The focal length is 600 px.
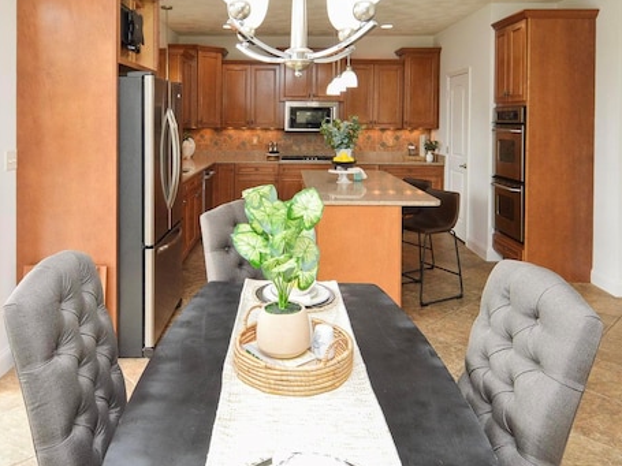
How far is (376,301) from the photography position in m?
2.14

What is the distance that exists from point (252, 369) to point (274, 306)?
160 mm

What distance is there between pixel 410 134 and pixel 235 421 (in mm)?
7855

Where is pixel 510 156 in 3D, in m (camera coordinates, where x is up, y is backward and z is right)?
(0.71, -5.69, 1.85)

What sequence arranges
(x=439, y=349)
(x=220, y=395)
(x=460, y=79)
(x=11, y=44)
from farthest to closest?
(x=460, y=79) → (x=439, y=349) → (x=11, y=44) → (x=220, y=395)

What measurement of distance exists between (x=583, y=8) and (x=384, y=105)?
125 inches

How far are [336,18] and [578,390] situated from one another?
1.63 m

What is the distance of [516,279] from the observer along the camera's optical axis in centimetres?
157

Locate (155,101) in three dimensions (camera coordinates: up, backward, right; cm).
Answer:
(75, -338, -89)

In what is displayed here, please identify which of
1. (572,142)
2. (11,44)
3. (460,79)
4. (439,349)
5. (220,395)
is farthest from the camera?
(460,79)

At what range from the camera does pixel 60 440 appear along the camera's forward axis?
1247 millimetres

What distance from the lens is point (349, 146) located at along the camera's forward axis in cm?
530

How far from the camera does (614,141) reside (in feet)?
16.6

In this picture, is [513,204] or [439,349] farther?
[513,204]

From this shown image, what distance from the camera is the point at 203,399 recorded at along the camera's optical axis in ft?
4.34

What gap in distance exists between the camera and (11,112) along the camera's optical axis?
318 centimetres

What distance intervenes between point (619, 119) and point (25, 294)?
16.4 ft

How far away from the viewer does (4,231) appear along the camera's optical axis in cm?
317

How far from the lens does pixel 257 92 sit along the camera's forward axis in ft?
27.0

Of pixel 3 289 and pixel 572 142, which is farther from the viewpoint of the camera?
pixel 572 142

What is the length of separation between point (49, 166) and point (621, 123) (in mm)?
4364

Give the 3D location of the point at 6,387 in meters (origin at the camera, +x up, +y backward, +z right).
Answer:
(-0.80, -3.02, -1.57)

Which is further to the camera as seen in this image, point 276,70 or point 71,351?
point 276,70
